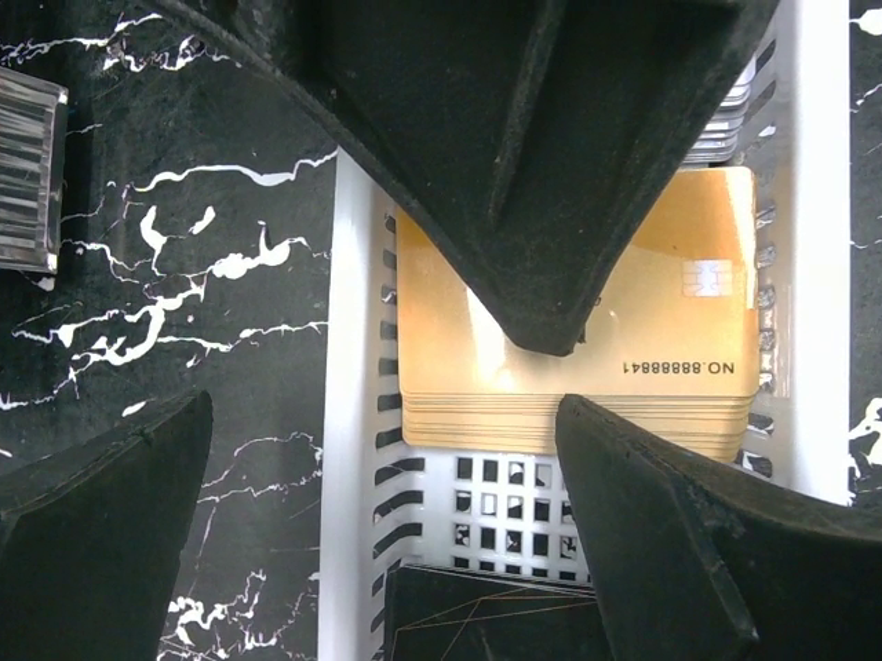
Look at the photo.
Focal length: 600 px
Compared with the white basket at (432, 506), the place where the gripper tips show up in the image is higher.
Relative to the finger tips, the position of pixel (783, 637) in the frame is lower.
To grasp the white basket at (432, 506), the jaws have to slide right.
